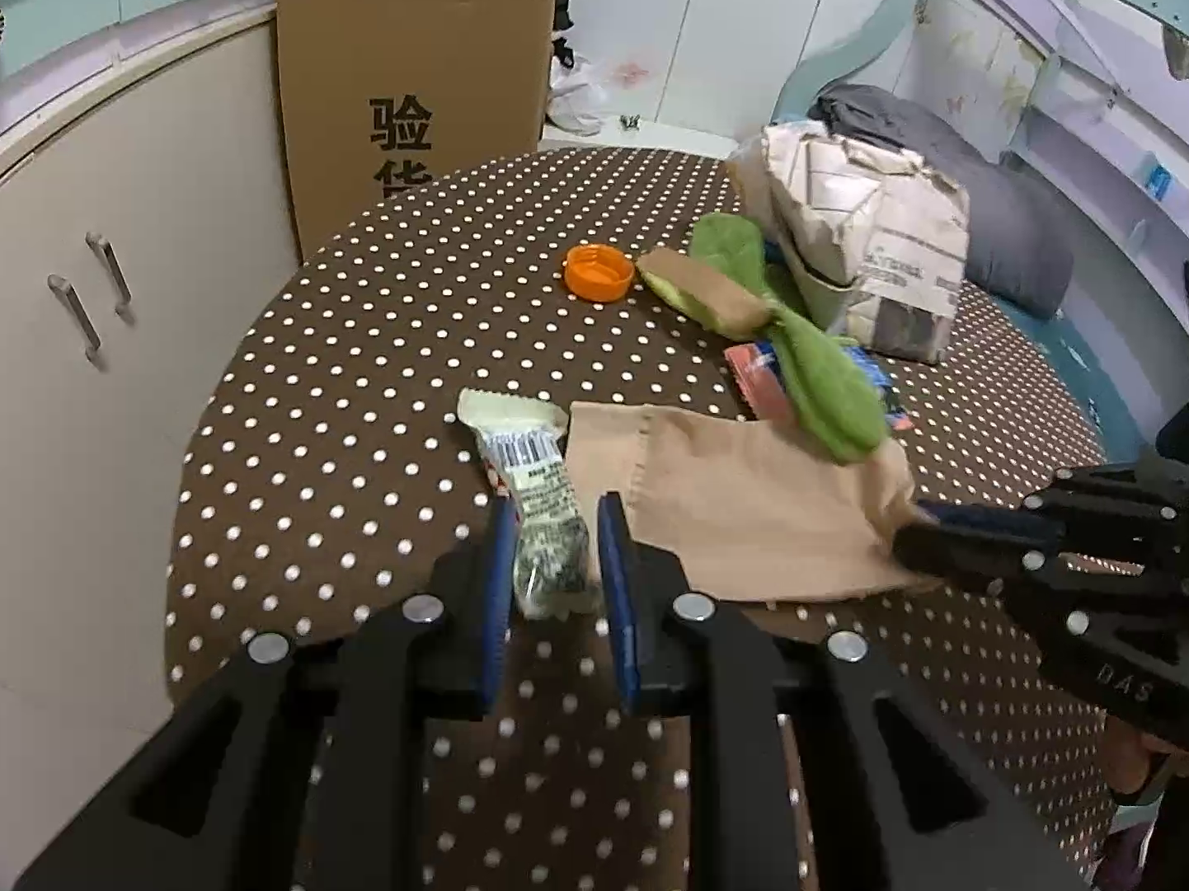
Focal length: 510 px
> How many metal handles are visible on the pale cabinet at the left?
There are two metal handles on the cabinet.
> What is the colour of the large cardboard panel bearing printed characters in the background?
The cardboard panel is brown.
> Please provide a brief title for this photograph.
Robotic Grippers over a Cluttered Table
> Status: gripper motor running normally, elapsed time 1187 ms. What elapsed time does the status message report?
The status message reports an elapsed time of 1187 ms.
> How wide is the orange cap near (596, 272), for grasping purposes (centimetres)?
Width-wise, the orange cap near (596, 272) comes in at 3.4 centimeters.
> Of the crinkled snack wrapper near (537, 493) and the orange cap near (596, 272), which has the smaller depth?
When the crinkled snack wrapper near (537, 493) and the orange cap near (596, 272) are compared by distance to the camera, the closer is the crinkled snack wrapper.
